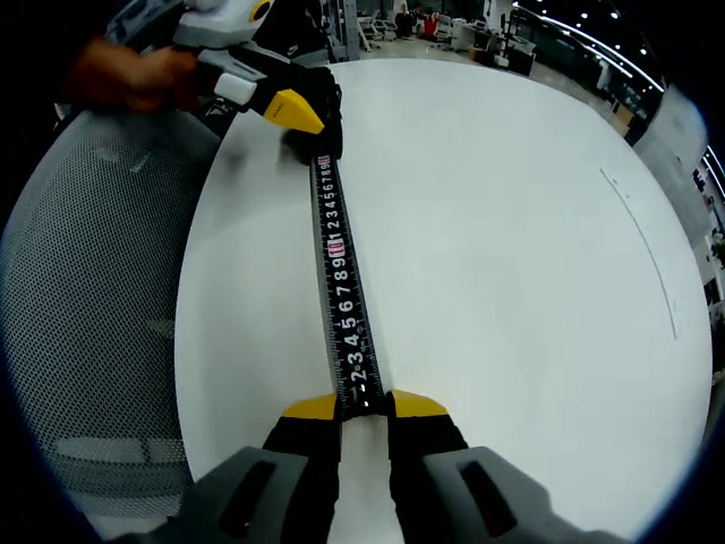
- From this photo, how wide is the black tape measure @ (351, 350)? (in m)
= 0.024
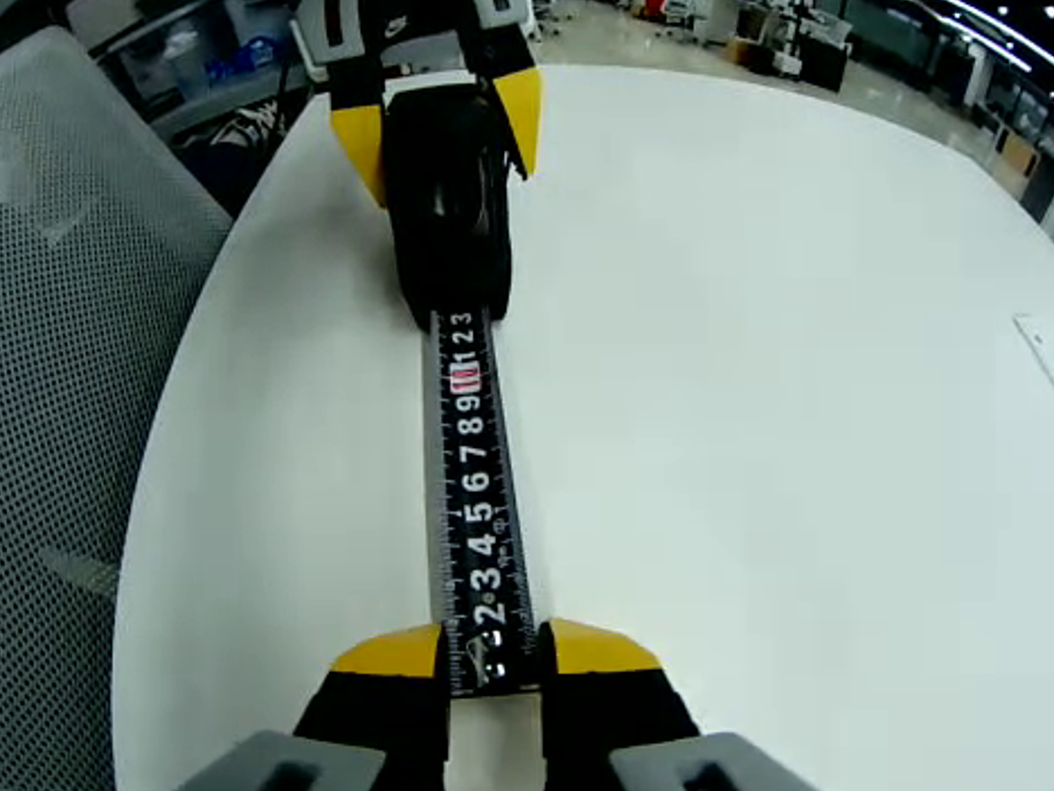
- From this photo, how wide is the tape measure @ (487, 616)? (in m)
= 0.024
